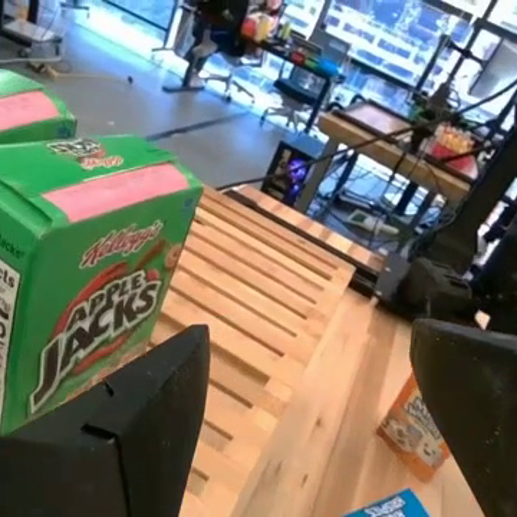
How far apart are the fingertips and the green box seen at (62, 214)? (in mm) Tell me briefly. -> My estimate: 68 mm.
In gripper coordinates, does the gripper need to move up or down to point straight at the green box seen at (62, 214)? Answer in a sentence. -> You'd move up.
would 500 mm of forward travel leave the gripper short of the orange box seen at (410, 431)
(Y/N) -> N.
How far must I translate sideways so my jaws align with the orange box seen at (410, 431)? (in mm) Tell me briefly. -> 143 mm to the right.
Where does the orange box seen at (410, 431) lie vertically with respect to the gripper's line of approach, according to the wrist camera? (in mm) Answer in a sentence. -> Offset is 284 mm down.
